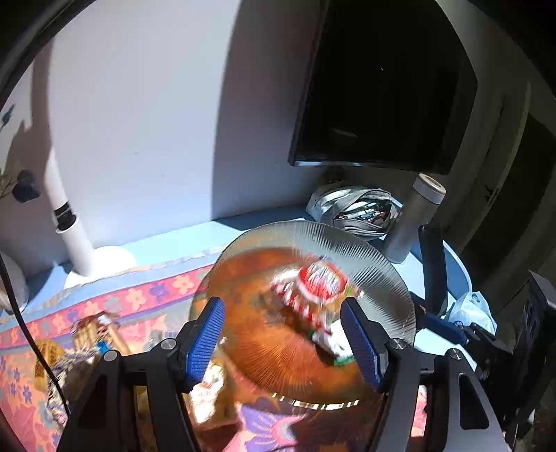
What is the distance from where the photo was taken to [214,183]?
0.37m

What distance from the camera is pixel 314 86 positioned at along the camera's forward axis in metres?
0.23

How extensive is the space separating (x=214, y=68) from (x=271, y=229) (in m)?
0.27

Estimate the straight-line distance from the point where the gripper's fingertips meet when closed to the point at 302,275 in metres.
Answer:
0.15

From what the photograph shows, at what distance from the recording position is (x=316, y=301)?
266mm

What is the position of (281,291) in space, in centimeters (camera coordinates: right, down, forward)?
(0.3, 5.9, 27.4)

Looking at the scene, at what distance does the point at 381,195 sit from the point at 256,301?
0.38m

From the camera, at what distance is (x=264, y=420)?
18.2 centimetres

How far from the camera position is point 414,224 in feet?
1.22

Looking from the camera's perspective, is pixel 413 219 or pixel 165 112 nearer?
pixel 165 112

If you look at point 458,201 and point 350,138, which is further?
point 458,201

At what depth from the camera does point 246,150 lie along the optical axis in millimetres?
361

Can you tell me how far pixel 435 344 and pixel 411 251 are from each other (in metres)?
0.26

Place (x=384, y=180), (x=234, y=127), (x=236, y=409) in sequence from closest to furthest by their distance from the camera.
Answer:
(x=236, y=409), (x=234, y=127), (x=384, y=180)

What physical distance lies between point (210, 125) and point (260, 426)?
1.388ft

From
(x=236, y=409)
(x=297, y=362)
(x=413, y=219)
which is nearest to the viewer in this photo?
(x=236, y=409)

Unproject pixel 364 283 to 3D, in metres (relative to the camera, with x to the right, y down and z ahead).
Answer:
(0.136, 0.061, 0.321)

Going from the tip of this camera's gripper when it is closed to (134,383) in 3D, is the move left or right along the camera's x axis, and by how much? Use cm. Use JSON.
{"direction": "left", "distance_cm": 5.6}

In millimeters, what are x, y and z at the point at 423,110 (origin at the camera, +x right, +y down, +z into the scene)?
(363, -340, 365)

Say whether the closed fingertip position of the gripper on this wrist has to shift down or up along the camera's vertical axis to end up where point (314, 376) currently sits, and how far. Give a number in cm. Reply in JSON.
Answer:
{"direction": "down", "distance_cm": 12.4}

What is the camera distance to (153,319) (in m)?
0.24

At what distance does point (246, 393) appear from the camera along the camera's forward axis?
0.669 ft

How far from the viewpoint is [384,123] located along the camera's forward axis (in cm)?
33.6

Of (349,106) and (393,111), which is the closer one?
(349,106)

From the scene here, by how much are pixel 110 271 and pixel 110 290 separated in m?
0.06

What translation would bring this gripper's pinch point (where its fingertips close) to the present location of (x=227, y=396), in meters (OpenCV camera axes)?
(-0.056, 0.129, 0.055)

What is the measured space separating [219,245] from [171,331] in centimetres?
18.7
